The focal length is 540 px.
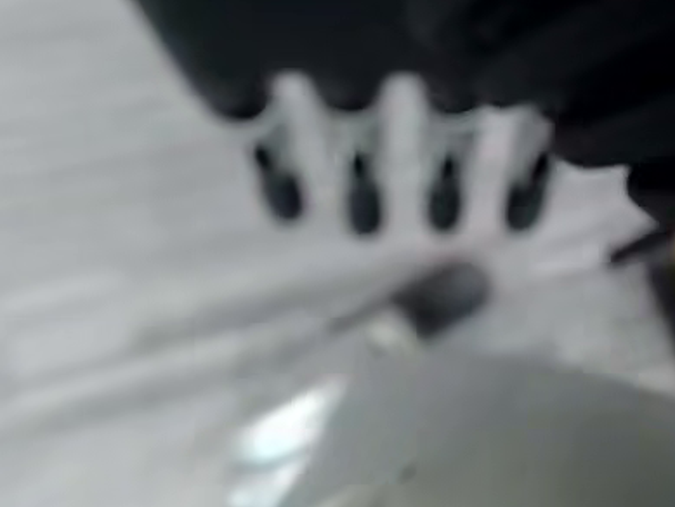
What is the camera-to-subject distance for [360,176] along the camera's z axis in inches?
5.71

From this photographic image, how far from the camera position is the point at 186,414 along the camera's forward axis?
49.2cm

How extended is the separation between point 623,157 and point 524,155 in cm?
4.1

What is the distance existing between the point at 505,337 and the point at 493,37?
18.93 inches

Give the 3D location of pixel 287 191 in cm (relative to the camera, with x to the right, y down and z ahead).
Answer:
(-1.3, -1.6, 15.3)

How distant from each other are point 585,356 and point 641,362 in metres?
0.063

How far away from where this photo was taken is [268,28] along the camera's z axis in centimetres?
9.5

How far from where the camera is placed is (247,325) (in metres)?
0.518

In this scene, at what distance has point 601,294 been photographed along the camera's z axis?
1.774 feet

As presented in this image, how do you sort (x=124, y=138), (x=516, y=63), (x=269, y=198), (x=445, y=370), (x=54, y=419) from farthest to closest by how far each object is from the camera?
(x=124, y=138) > (x=54, y=419) > (x=445, y=370) > (x=269, y=198) > (x=516, y=63)

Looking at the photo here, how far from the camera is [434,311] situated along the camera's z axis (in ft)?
1.725

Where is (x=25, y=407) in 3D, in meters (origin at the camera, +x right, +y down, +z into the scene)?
(-0.258, 0.131, 0.494)

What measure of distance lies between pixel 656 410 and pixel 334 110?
0.107 metres

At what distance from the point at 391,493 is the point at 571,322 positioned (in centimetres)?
44.8

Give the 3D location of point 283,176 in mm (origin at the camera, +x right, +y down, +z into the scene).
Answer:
(-13, -19, 147)

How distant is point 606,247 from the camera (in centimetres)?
55.9

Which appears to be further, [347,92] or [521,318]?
[521,318]

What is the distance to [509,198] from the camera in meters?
0.151

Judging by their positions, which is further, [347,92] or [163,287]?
[163,287]

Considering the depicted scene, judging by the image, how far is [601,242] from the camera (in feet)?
1.840

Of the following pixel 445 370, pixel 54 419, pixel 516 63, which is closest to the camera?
pixel 516 63

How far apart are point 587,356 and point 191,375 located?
0.383m
